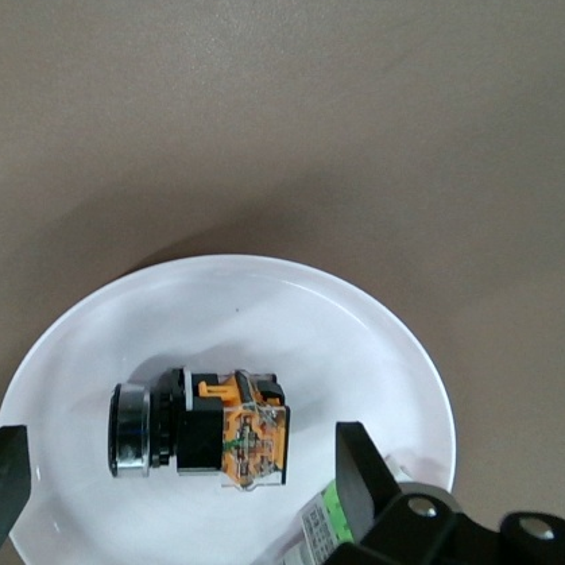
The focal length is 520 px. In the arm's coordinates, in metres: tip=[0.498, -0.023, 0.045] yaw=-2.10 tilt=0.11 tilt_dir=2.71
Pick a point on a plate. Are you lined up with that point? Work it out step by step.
Plate: pixel (220, 314)
Going straight down, the gripper lands at: (186, 369)
Gap right in the image ~ 0.013 m
Gap up in the image ~ 0.021 m
Image right, in the arm's axes = (cos(yaw), sin(yaw)) = (cos(-2.10), sin(-2.10)) = (-0.505, -0.863)
Image up, in the arm's axes = (-sin(yaw), cos(yaw)) = (0.863, -0.505)
Move = gap right * image right + gap up * image up = 0.013 * (-0.505, -0.863) + 0.021 * (0.863, -0.505) = (0.012, -0.022) m
New position = tip + move = (0.498, -0.023) + (0.012, -0.022) = (0.510, -0.045) m
Distance to move = sqrt(0.012**2 + (-0.022)**2) = 0.025 m
Lined up (within 0.02 m)? 0.025 >= 0.02, so no
